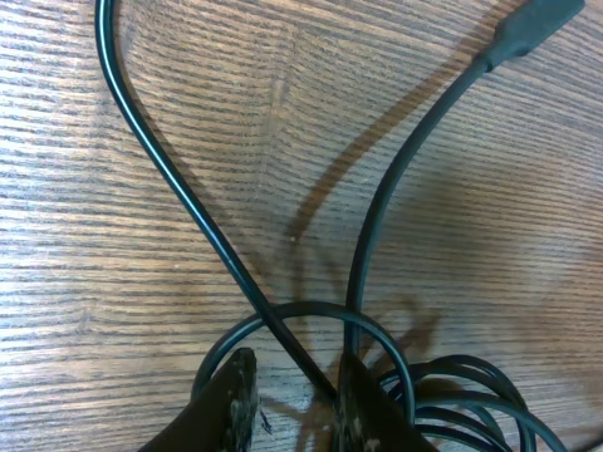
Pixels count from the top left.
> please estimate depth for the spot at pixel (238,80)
The estimated depth of the spot at pixel (238,80) from the camera is 0.095 metres.
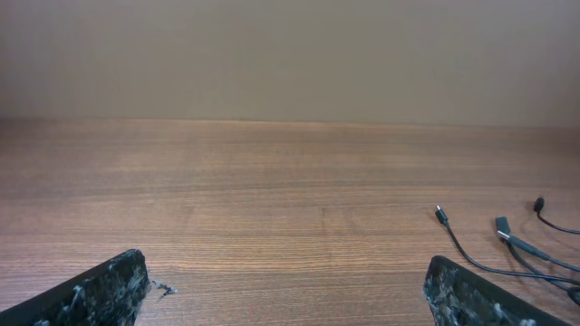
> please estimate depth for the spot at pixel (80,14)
The estimated depth of the spot at pixel (80,14) from the camera is 0.501 metres.
